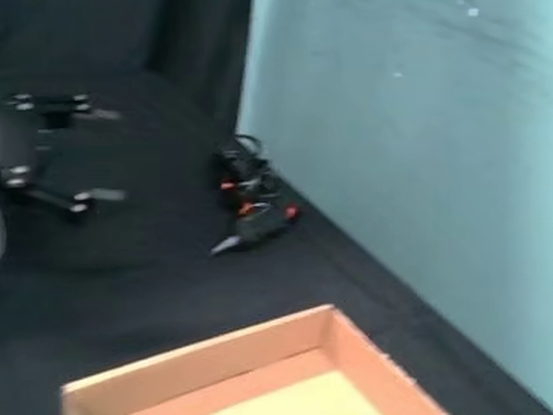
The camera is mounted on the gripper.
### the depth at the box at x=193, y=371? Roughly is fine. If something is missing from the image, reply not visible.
375 millimetres.

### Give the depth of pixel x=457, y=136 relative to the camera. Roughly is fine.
834 millimetres.

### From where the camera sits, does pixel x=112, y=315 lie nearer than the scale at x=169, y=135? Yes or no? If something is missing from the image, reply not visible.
not visible

